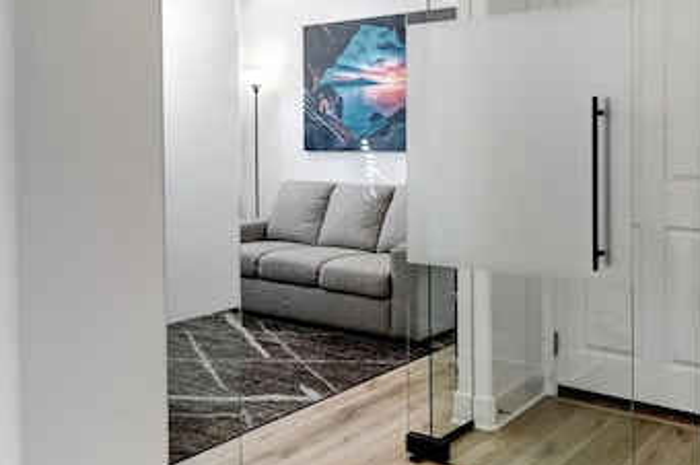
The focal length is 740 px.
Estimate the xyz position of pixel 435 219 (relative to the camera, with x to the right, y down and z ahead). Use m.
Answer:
(0.31, -0.05, 2.66)

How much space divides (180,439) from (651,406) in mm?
1964

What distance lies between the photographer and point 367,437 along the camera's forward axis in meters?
3.14

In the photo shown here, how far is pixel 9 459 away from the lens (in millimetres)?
1735

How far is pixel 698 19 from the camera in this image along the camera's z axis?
8.97 ft

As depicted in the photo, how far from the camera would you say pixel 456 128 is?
2554 millimetres

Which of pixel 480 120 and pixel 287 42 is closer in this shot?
pixel 480 120

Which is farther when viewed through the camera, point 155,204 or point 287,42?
point 287,42

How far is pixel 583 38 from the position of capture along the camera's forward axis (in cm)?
220

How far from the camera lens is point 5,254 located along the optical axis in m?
1.68

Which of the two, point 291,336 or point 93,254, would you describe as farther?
point 291,336

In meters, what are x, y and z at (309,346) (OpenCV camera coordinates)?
(-0.22, 0.67, 4.56)

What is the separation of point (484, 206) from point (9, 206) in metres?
1.45

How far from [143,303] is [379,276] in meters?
2.74

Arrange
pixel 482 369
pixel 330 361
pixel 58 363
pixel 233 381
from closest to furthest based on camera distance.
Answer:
pixel 58 363
pixel 233 381
pixel 482 369
pixel 330 361

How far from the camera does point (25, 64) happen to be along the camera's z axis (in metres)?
1.65

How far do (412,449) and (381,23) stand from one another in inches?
136

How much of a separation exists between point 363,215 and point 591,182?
3.07m

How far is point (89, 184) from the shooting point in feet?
5.84

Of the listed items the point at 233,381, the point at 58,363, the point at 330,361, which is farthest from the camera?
the point at 330,361

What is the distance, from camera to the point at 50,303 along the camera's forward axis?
174cm

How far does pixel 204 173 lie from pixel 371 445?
144cm

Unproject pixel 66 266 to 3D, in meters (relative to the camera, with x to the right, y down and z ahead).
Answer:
(-0.62, 0.07, 1.76)
